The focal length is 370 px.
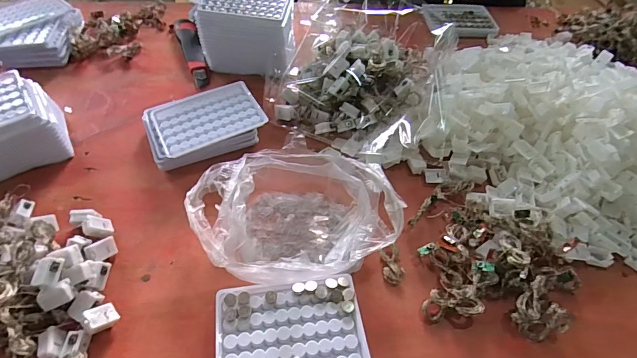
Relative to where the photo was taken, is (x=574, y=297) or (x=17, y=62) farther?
(x=17, y=62)

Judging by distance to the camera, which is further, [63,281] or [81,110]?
[81,110]

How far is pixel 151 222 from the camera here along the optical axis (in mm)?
425

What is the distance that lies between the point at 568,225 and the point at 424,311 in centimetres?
21.3

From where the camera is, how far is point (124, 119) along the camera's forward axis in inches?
20.80

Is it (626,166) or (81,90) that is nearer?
(626,166)

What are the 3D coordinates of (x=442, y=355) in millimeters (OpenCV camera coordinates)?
(117, 166, 352)

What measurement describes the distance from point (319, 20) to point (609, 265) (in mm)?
462

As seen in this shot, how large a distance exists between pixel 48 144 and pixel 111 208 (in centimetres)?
11.4

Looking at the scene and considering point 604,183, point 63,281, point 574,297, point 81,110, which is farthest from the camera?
point 81,110

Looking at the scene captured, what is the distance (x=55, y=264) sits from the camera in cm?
33.4

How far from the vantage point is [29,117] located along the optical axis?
422 mm

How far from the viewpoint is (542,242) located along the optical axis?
404 millimetres

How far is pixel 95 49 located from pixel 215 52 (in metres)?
0.214

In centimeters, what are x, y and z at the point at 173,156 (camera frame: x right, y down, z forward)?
(-17.3, -2.7, 44.7)

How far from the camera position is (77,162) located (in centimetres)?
47.4

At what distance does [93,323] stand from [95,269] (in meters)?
0.052

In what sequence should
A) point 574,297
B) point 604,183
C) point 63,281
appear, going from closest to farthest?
point 63,281 < point 574,297 < point 604,183

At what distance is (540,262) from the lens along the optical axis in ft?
1.343

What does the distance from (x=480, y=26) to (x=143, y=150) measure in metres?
0.638

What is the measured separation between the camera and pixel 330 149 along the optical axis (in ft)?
1.665

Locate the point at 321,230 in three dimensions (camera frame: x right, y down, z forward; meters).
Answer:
(0.003, 0.058, 0.426)

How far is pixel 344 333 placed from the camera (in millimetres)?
337
